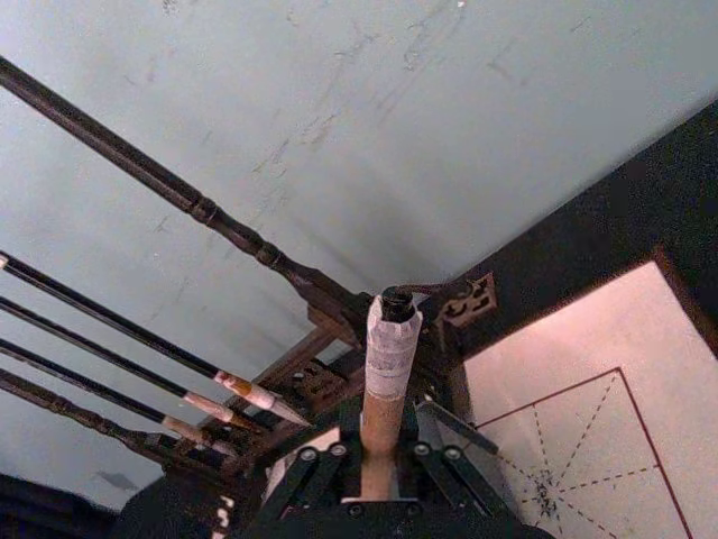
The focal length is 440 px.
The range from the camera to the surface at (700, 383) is 19.0 centimeters.
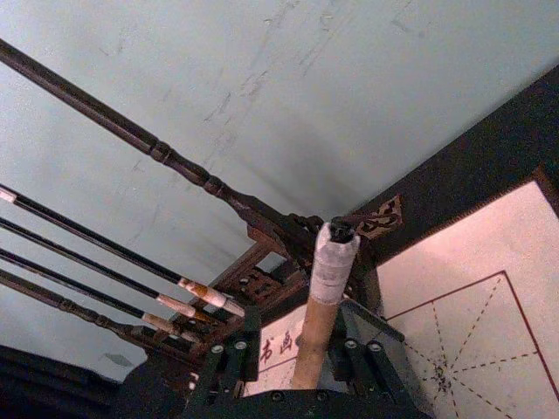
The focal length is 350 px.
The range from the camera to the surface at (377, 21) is 25.6 centimeters.
